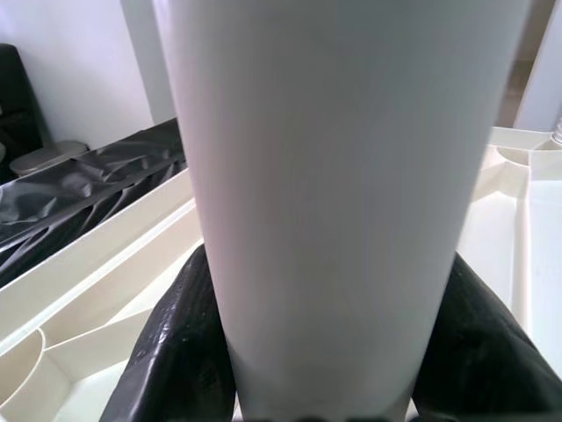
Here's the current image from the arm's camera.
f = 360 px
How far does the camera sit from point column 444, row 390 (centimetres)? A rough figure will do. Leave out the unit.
6
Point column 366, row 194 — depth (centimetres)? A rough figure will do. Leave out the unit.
5
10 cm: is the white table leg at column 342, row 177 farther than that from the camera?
Nope
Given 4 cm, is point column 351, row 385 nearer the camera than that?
Nope
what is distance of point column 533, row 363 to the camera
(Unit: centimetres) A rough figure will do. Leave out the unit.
6
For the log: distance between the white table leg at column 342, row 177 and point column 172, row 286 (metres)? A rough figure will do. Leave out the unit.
0.04
